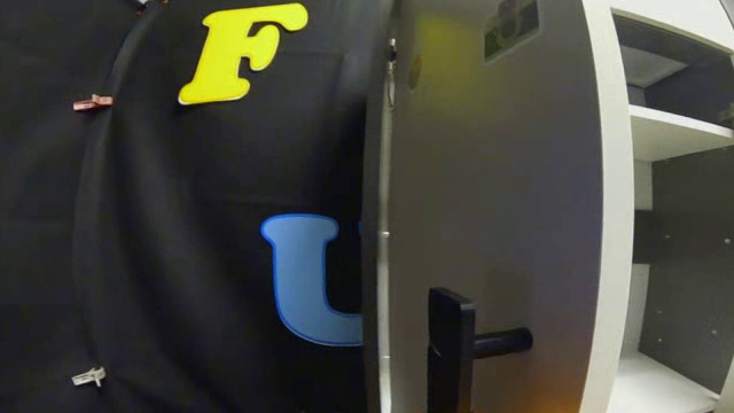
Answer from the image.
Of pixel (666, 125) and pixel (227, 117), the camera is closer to pixel (666, 125).
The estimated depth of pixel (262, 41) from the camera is twenty centimetres.
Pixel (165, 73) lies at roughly twenty centimetres from the camera.
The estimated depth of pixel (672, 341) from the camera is ten centimetres.
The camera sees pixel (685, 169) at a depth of ten centimetres.
